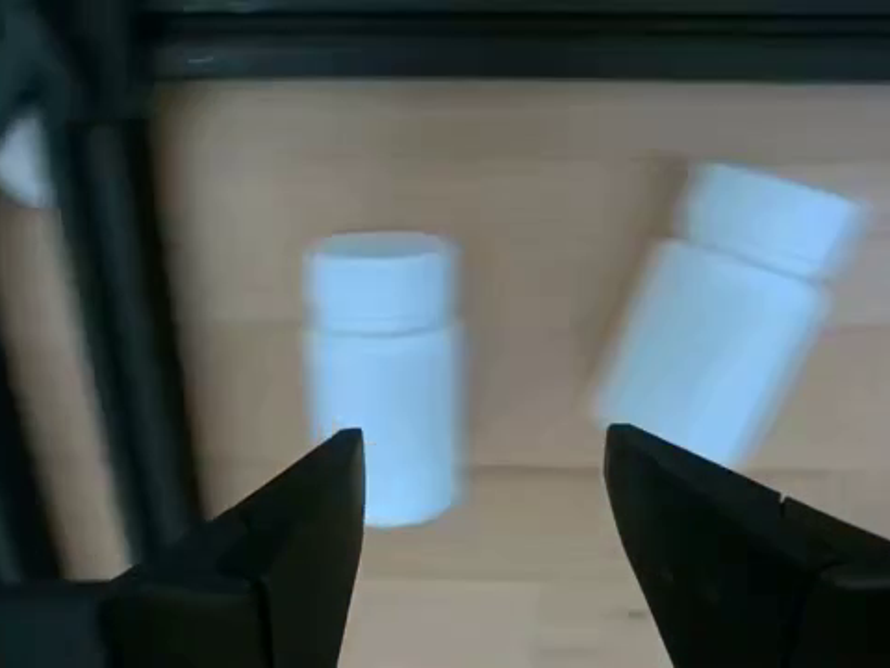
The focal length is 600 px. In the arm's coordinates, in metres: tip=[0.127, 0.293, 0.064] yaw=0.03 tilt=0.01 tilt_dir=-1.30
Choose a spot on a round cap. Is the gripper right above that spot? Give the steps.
Round cap: at (381, 275)
Going straight down, the gripper lands at: (462, 333)
Gap right in the picture ≈ -0.020 m
Gap up in the picture ≈ 0.020 m
Picture right, in the arm's axes = (cos(yaw), sin(yaw)) = (cos(0.03), sin(0.03)) = (1.000, 0.030)
Picture up, in the arm's axes = (-sin(yaw), cos(yaw)) = (-0.030, 1.000)
Move = gap right × picture right + gap up × picture up = -0.020 × (1.000, 0.030) + 0.020 × (-0.030, 1.000) = (-0.021, 0.019) m
Goal = tip + move = (0.127, 0.293) + (-0.021, 0.019) = (0.106, 0.312) m
Distance to move = √((-0.021)² + 0.019²) = 0.028 m
Lined up (within 0.02 m)? 0.028 ≥ 0.02, so no
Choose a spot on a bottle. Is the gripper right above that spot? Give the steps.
Bottle: at (727, 308)
Going straight down, the gripper lands at: (462, 333)
Gap right in the picture ≈ 0.059 m
Gap up in the picture ≈ 0.014 m
Picture right, in the arm's axes = (cos(yaw), sin(yaw)) = (cos(0.03), sin(0.03)) = (1.000, 0.030)
Picture up, in the arm's axes = (-sin(yaw), cos(yaw)) = (-0.030, 1.000)
Move = gap right × picture right + gap up × picture up = 0.059 × (1.000, 0.030) + 0.014 × (-0.030, 1.000) = (0.059, 0.016) m
Goal = tip + move = (0.127, 0.293) + (0.059, 0.016) = (0.186, 0.309) m
Distance to move = √(0.059² + 0.016²) = 0.061 m
Lined up (within 0.02 m)? 0.061 ≥ 0.02, so no
